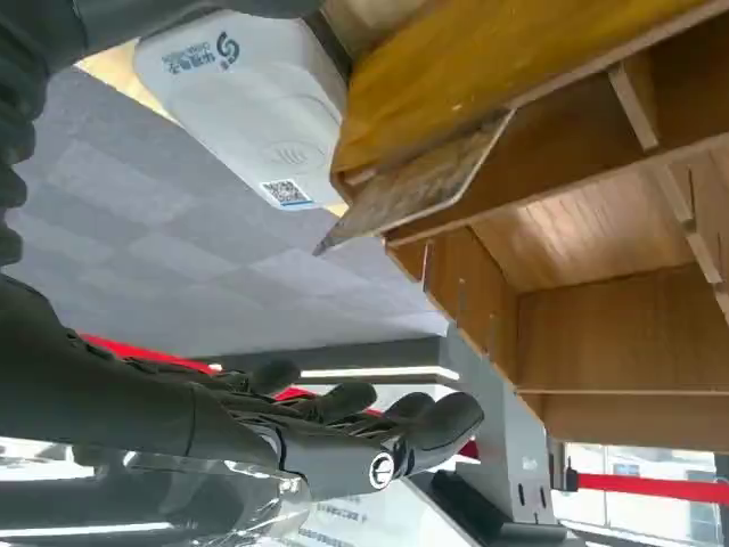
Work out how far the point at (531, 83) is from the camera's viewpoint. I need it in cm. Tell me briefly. 13.1 centimeters or so.
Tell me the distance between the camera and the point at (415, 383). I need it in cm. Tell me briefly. 338.2 centimeters from the camera.
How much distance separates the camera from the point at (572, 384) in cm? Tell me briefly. Somewhere near 22.2 centimeters.
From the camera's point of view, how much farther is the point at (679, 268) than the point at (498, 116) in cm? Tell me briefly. 7.4 centimeters behind.
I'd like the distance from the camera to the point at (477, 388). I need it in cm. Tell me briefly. Estimated at 132.6 centimeters.
